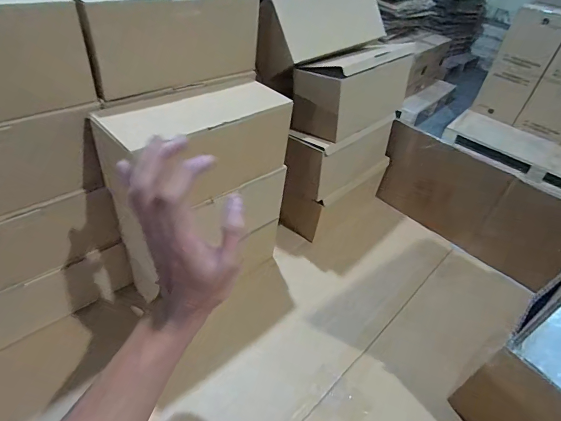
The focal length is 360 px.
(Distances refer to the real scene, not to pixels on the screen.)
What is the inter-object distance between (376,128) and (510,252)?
0.310m

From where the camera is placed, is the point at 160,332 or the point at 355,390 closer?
the point at 160,332

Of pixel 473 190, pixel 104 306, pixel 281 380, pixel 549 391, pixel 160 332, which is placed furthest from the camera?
pixel 473 190

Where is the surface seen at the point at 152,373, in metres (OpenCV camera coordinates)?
(-0.111, 0.142, 0.314)

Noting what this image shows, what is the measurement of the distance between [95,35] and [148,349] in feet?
0.979

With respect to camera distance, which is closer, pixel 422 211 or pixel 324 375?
pixel 324 375

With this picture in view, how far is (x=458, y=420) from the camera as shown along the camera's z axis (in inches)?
18.33

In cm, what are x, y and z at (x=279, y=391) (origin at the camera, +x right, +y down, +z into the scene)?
(-0.1, 23.5, 46.7)

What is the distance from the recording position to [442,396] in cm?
48.9

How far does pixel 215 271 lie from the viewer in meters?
0.305

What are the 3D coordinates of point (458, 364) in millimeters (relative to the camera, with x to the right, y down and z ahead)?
(260, 223, 523)

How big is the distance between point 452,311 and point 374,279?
5.16 inches

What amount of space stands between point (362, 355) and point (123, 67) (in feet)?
1.579

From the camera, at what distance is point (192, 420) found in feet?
1.382

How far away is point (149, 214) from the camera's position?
282 mm

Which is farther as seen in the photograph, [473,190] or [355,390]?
[473,190]

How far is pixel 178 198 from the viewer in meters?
0.274

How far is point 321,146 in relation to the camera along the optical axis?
0.547 meters

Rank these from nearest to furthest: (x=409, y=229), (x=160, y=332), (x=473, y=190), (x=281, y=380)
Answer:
(x=160, y=332) → (x=281, y=380) → (x=473, y=190) → (x=409, y=229)

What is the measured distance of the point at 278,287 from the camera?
23.30 inches

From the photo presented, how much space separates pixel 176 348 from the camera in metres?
0.324

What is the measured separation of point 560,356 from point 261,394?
1.233 ft

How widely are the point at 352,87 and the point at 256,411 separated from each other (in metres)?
0.455
